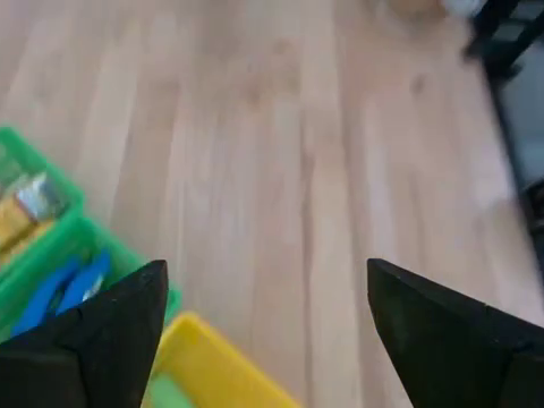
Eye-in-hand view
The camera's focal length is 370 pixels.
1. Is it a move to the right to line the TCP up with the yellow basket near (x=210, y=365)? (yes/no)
No.
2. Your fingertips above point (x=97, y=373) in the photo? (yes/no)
Yes.
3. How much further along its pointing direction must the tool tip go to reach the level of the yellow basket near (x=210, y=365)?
13.5 centimetres.
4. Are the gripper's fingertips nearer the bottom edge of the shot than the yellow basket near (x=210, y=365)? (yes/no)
No.
